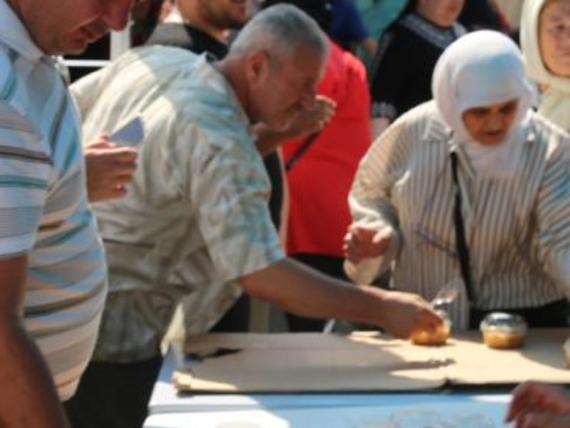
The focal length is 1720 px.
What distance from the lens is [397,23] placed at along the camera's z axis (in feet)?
23.0

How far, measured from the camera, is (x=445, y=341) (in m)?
3.95

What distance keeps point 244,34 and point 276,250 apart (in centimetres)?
51

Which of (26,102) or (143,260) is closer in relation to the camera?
(26,102)

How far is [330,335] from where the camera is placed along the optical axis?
4.15 metres

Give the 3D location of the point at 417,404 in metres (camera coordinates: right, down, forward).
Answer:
(0.27, 0.38, 3.45)

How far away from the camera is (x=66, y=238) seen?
2.55 m

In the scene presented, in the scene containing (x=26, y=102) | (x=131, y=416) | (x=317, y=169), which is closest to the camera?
(x=26, y=102)

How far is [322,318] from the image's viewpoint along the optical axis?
3759 millimetres

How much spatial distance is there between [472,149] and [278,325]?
1.81 m

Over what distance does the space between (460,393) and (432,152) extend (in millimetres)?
903

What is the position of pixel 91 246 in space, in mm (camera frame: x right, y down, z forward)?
(-293, 49, 2597)

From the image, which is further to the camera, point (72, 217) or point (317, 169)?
point (317, 169)

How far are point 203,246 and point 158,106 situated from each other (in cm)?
30

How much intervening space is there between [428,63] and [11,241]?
482 centimetres

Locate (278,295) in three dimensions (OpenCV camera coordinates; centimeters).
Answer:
(-1, 17, 363)

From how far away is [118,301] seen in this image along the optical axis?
11.2 feet

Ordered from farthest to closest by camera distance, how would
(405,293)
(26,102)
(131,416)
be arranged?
(405,293), (131,416), (26,102)

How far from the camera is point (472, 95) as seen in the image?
4.18 m

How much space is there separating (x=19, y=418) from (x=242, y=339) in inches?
75.0

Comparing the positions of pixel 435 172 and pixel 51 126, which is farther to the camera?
pixel 435 172

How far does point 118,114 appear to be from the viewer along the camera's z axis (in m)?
3.66

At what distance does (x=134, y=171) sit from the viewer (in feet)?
9.93
